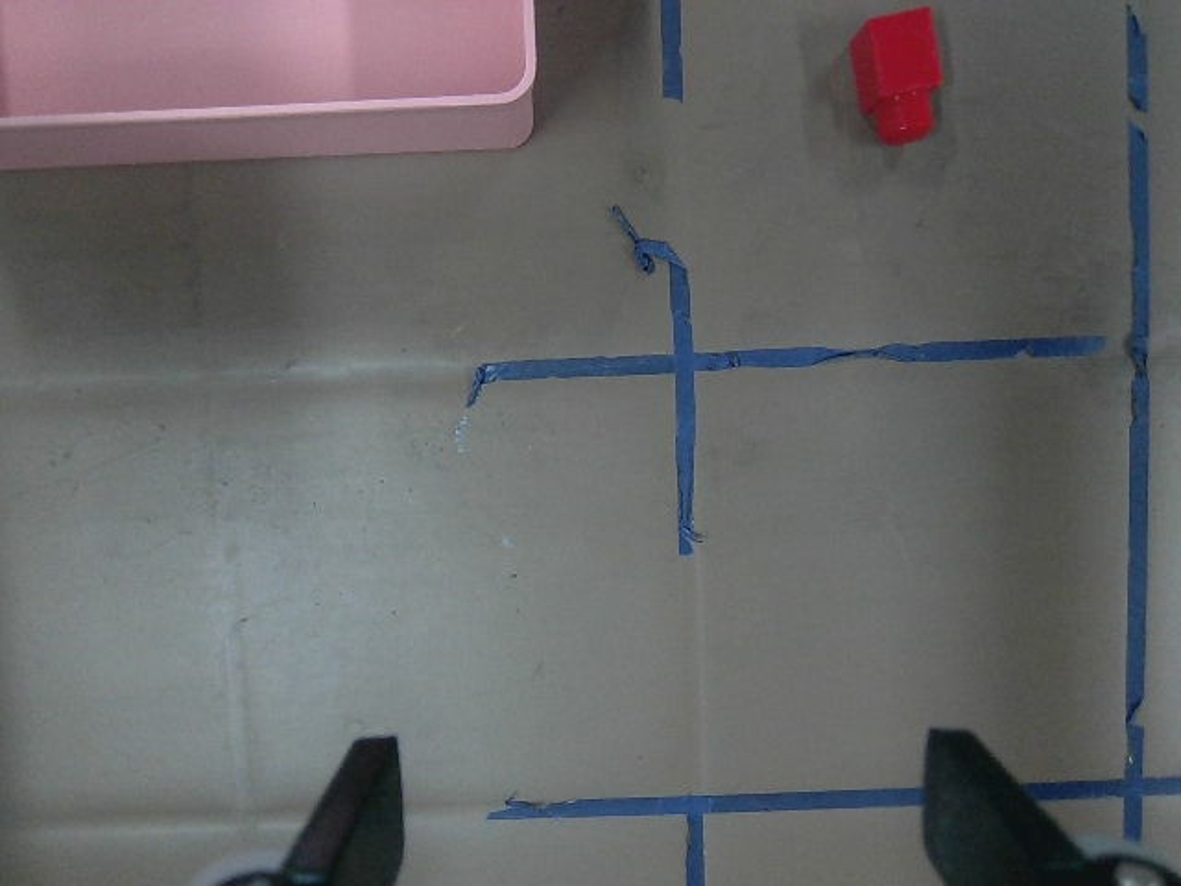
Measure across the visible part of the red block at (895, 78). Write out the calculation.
Actual span ≈ 4.0 cm
Edge pixels: (856, 85), (942, 71)
Apparent span = √((942 - 856)² + (85 - 71)²) = 87 px
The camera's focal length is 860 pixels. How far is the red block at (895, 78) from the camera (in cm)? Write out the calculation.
Distance = focal length × actual span / apparent span = 860 × 4.0 / 87 = 39.5 cm
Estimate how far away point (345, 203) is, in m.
0.45
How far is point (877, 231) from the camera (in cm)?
44.4
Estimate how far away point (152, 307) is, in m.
0.45
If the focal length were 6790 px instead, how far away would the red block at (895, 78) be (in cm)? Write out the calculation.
Distance = focal length × actual span / apparent span = 6790 × 4.0 / 87 = 312.2 cm
